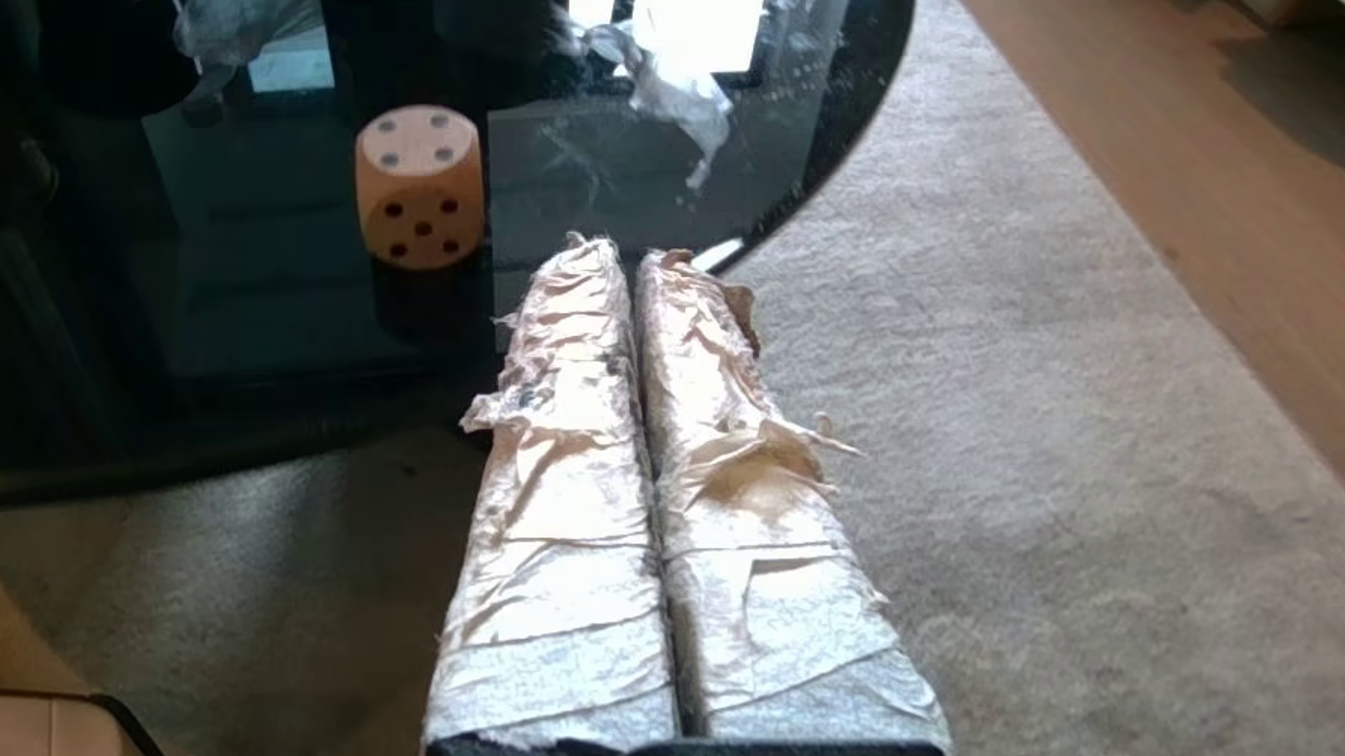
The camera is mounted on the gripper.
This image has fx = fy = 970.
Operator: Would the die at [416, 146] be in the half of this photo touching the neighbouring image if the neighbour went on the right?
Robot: no
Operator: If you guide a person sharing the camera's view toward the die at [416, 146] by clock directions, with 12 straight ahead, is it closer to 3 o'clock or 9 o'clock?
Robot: 9 o'clock
